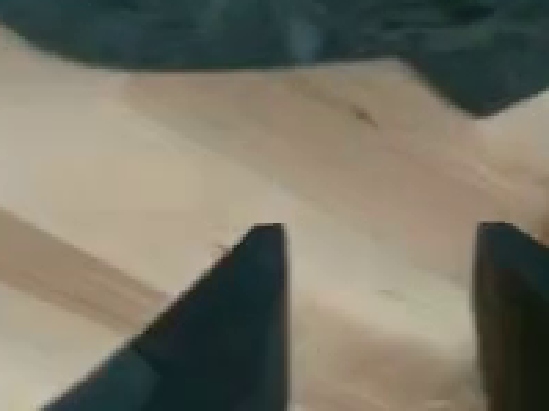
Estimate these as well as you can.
point (517,92)/point (95,20) closer to camera:
Point (95,20).
distance camera to point (277,67):
10.2 inches.
est. distance point (17,28) to point (277,67):
2.9 inches.
point (517,92) to point (299,6) dist:
3.3 inches.
range to point (17,28):
9.8 inches.
distance point (95,20) to point (360,20):
2.8 inches.
